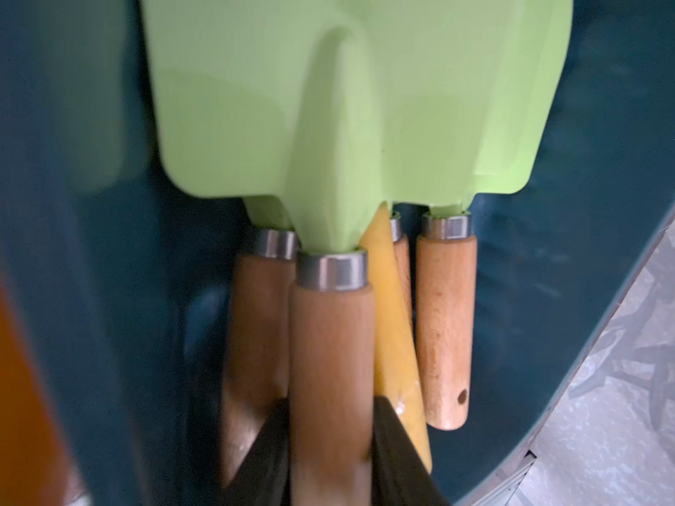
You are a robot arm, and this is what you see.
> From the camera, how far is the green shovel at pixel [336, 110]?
Roughly 6.2 cm.
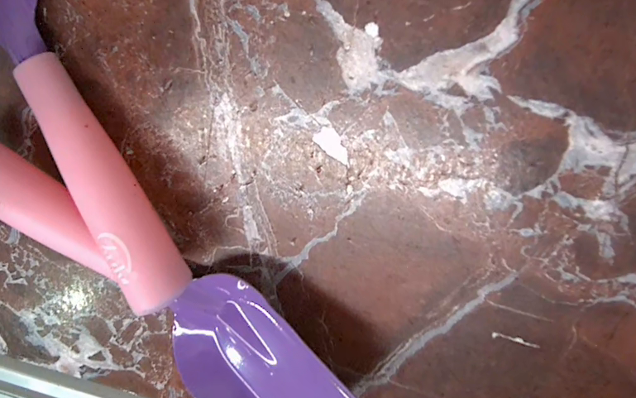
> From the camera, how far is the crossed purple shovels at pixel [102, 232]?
Roughly 21.7 cm.
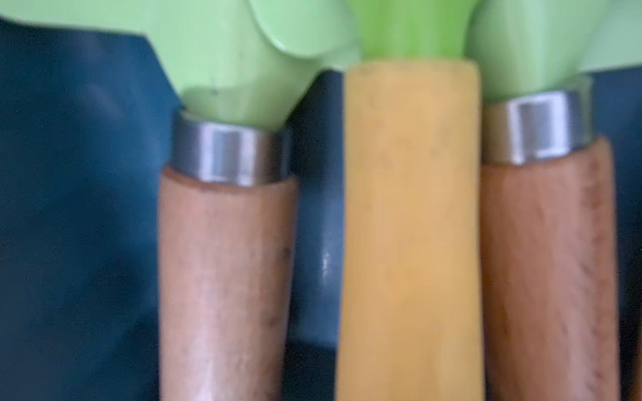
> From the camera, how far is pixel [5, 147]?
Roughly 7.0 cm.
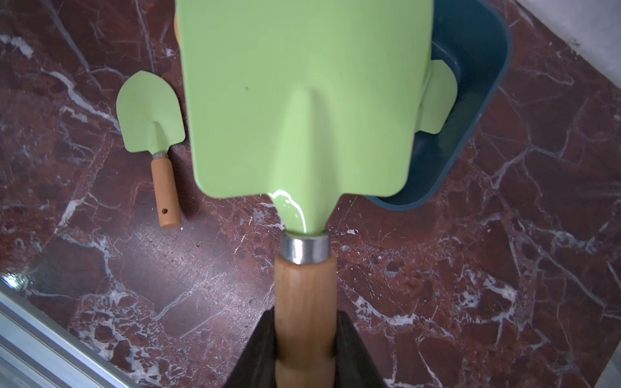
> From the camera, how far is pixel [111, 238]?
Roughly 28.1 cm.
